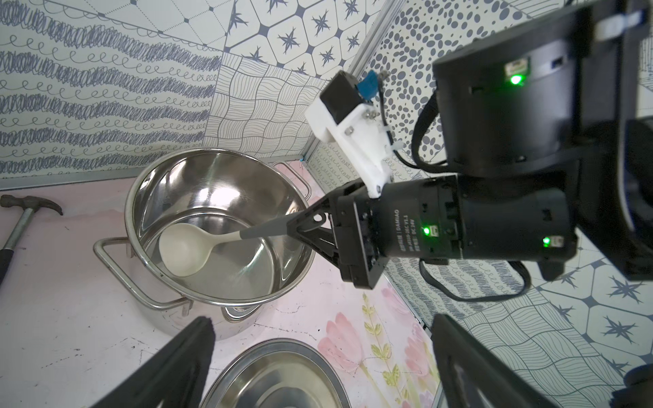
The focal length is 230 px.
(1) How far forward, along the gripper's axis, is the spoon from the tips of the jaws?
(A) 0.068 m
(B) 0.225 m
(C) 0.124 m
(D) 0.409 m
Solution: (B)
(2) Quick one: lateral offset from the jaws to the pot at pixel 209,187?
(A) left: 0.222 m
(B) right: 0.222 m
Solution: (A)
(3) Compute the distance along the gripper's forward axis from the finger tips to the pot at pixel 209,187.
(A) 0.349 m
(B) 0.073 m
(C) 0.159 m
(D) 0.033 m
Solution: (A)
(4) Give me the side offset to the spoon, measured from the fingertips.
(A) right: 0.210 m
(B) left: 0.210 m
Solution: (B)
